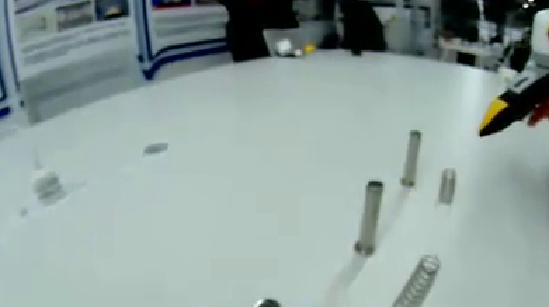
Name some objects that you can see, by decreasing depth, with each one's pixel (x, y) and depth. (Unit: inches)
1. metal pin: [409, 174], 11.0 in
2. metal pin: [448, 180], 10.6 in
3. metal pin: [365, 244], 8.1 in

